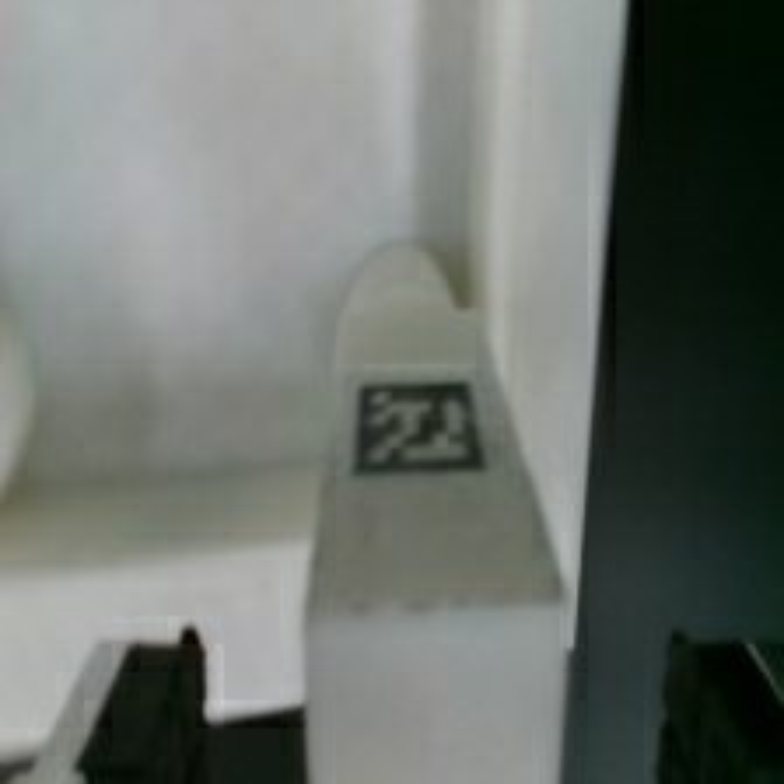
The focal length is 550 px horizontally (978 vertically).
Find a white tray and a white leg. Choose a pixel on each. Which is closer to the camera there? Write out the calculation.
White tray: at (141, 316), depth ≈ 14.8 cm
White leg: at (439, 526), depth ≈ 7.7 cm
Compare the depths: 7.7 < 14.8
Closer: white leg
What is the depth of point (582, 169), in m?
0.125
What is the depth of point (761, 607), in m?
0.192
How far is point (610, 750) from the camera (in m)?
0.197
